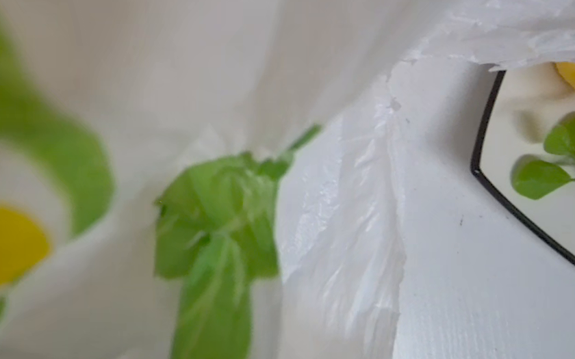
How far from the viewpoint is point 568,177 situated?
325 millimetres

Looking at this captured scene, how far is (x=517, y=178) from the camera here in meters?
0.32

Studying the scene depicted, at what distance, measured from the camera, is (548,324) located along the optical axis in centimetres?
34.3

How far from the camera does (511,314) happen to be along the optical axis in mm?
333

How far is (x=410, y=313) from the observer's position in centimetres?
30.8

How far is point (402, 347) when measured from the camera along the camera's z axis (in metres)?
0.31

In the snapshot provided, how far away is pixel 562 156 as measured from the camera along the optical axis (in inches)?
12.78

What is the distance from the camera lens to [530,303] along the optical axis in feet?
1.11

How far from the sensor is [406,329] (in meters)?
0.31
